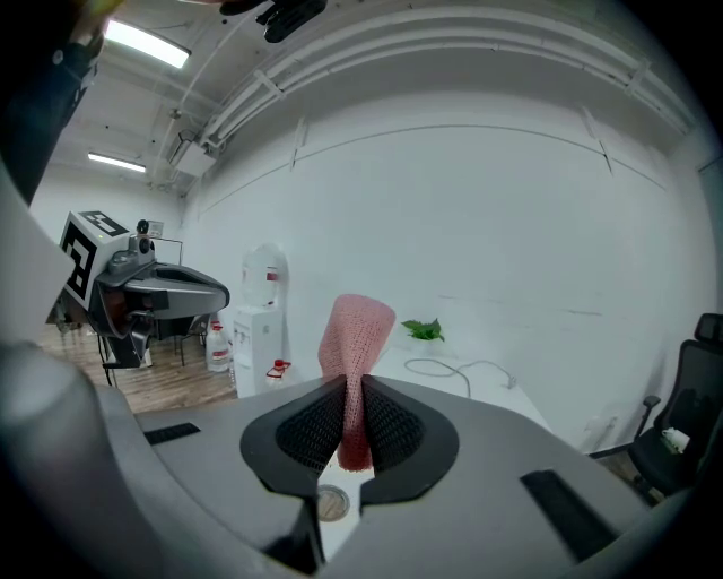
Operator: Find the depth of the spot at pixel (x=288, y=157). Give it in m. Use a full sentence.
Robot: Along the camera's viewing axis, the spot at pixel (x=288, y=157) is 1.374 metres out.
Operator: Checking: how far is the spot at pixel (x=280, y=295) from my camera right now, in m? Use a full sentence.
Robot: The range from the camera to the spot at pixel (x=280, y=295) is 1.329 metres.
Operator: Tell me how far it is between the spot at pixel (x=508, y=359) and the spot at pixel (x=479, y=383). Give it in m. Use a full sentence.
Robot: The actual distance between the spot at pixel (x=508, y=359) and the spot at pixel (x=479, y=383) is close to 0.342 metres.
Operator: So how far is the spot at pixel (x=280, y=295) from the spot at pixel (x=288, y=157), in m? Use a full sentence.
Robot: The vector from the spot at pixel (x=280, y=295) to the spot at pixel (x=288, y=157) has a length of 1.357 metres.
Operator: How much further from the camera does the spot at pixel (x=508, y=359) appear to be than the spot at pixel (x=479, y=383), in m? Use a full sentence.
Robot: Behind the spot at pixel (x=479, y=383), at a greater camera distance, sits the spot at pixel (x=508, y=359), by 0.150 metres.
Operator: Looking at this photo, what's the depth of the spot at pixel (x=381, y=215), in m? Use a full sentence.
Robot: Looking through the camera, the spot at pixel (x=381, y=215) is about 0.995 metres away.
